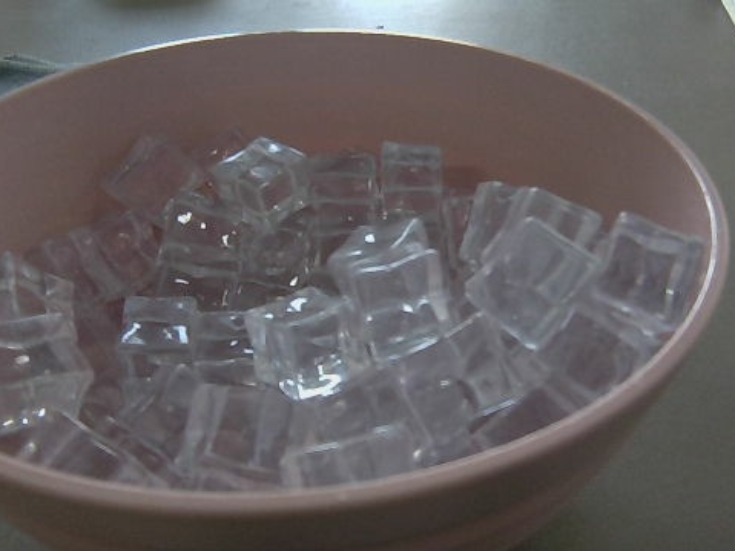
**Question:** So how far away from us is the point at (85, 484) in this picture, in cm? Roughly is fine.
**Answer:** 10cm

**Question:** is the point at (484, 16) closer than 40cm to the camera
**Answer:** Nope

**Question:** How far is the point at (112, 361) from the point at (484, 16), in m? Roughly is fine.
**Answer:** 0.47m

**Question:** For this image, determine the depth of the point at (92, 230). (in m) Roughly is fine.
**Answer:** 0.23m

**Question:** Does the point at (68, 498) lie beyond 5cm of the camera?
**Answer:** Yep

